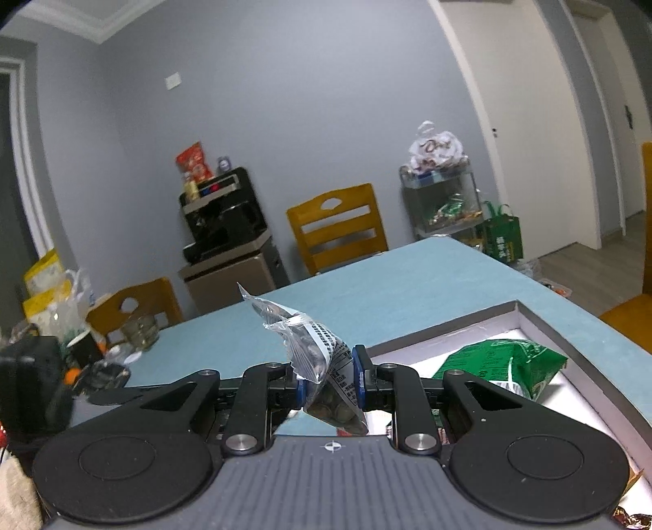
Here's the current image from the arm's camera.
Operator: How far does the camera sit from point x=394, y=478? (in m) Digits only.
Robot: 0.05
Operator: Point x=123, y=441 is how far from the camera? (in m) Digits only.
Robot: 0.05
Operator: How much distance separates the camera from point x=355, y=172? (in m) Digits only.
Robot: 1.49
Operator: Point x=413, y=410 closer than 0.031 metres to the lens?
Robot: no
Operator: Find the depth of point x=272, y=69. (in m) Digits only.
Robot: 1.30
